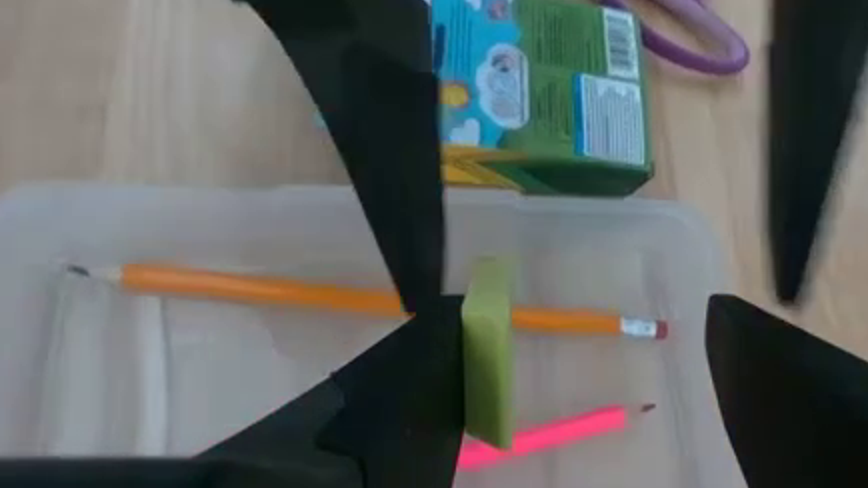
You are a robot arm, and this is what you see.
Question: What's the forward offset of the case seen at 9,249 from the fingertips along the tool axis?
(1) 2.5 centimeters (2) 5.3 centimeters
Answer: 2

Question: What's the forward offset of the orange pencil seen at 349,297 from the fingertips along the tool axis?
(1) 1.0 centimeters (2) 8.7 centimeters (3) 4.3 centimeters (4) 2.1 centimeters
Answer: 2

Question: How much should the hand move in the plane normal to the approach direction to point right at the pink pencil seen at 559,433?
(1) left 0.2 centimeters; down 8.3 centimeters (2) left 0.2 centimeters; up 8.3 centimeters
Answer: 1

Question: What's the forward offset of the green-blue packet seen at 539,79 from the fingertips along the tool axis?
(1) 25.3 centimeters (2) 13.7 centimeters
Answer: 2

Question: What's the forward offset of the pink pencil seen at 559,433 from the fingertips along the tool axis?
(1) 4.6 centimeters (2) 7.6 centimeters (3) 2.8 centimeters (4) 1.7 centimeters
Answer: 2

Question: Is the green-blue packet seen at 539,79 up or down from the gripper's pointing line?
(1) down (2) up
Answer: 2

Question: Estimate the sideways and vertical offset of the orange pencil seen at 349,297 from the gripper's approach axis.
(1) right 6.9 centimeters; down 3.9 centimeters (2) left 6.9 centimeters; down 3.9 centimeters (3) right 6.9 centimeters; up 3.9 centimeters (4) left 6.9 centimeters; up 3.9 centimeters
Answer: 2

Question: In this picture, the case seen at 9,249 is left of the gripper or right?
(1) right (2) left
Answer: 2

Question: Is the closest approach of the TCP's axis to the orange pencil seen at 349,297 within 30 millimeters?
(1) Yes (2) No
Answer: 2

